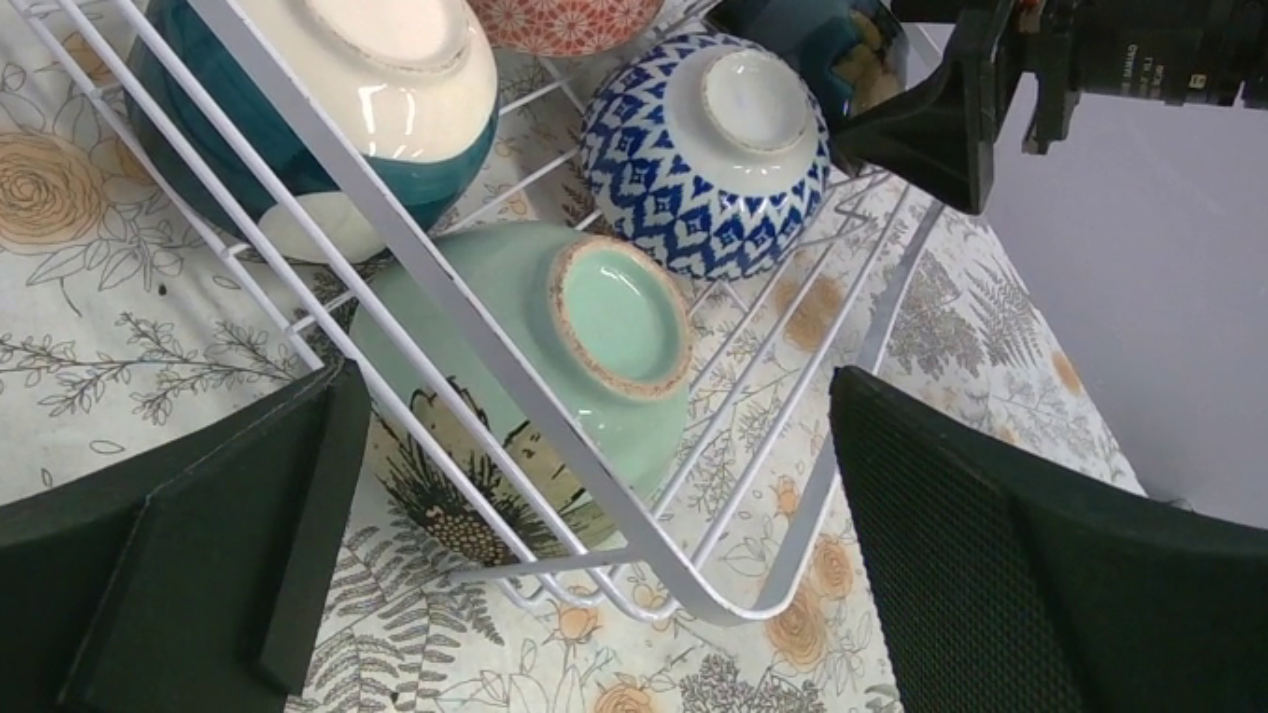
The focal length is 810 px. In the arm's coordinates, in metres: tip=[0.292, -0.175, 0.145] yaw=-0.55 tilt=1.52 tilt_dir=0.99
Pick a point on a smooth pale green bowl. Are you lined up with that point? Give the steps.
Smooth pale green bowl: at (574, 292)
Going straight down, the gripper lands at: (317, 555)
Offset right in the picture ≈ 0.028 m
Offset up in the picture ≈ 0.058 m
Picture right, in the arm's axes = (cos(yaw), sin(yaw)) = (cos(-0.55), sin(-0.55)) = (0.853, -0.523)
Picture up, in the arm's axes = (-sin(yaw), cos(yaw)) = (0.523, 0.853)
Move = offset right · picture right + offset up · picture up = 0.028 · (0.853, -0.523) + 0.058 · (0.523, 0.853) = (0.054, 0.035) m
Goal = tip + move = (0.292, -0.175) + (0.054, 0.035) = (0.346, -0.140) m
Length of the move = √(0.054² + 0.035²) = 0.064 m
Lined up (within 0.02 m)? 0.064 ≥ 0.02, so no
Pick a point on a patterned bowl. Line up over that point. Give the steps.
Patterned bowl: at (706, 142)
Going straight down, the gripper lands at: (317, 555)
Offset right in the picture ≈ 0.090 m
Offset up in the picture ≈ 0.159 m
Picture right, in the arm's axes = (cos(yaw), sin(yaw)) = (cos(-0.55), sin(-0.55)) = (0.853, -0.523)
Picture up, in the arm's axes = (-sin(yaw), cos(yaw)) = (0.523, 0.853)
Move = offset right · picture right + offset up · picture up = 0.090 · (0.853, -0.523) + 0.159 · (0.523, 0.853) = (0.160, 0.089) m
Goal = tip + move = (0.292, -0.175) + (0.160, 0.089) = (0.452, -0.086) m
Length of the move = √(0.160² + 0.089²) = 0.183 m
Lined up already (within 0.02 m)? 0.183 ≥ 0.02, so no
